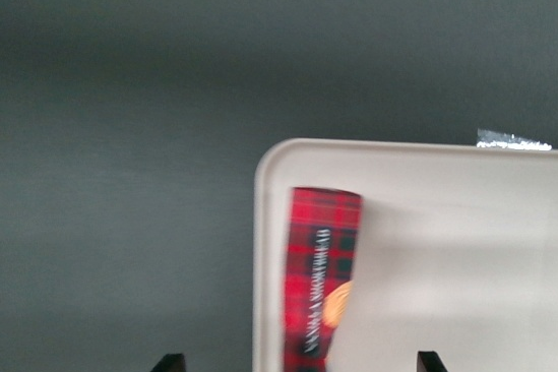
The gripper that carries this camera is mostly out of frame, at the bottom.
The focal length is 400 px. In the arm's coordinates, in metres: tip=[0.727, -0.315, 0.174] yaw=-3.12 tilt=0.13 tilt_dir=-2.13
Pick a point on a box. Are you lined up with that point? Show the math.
Box: pixel (319, 295)
Going straight down, the gripper lands at: (298, 317)
Error right in the image: about 0.012 m
Error up in the image: about 0.012 m
Image right, in the arm's axes = (cos(yaw), sin(yaw)) = (cos(-3.12), sin(-3.12)) = (-1.000, -0.022)
Image up, in the arm's axes = (-sin(yaw), cos(yaw)) = (0.022, -1.000)
Move = error right * image right + error up * image up = 0.012 * (-1.000, -0.022) + 0.012 * (0.022, -1.000) = (-0.012, -0.012) m
New position = tip + move = (0.727, -0.315) + (-0.012, -0.012) = (0.715, -0.327) m
Distance to move = sqrt((-0.012)^2 + (-0.012)^2) = 0.017 m
Lined up (within 0.02 m)? 0.017 < 0.02, so yes
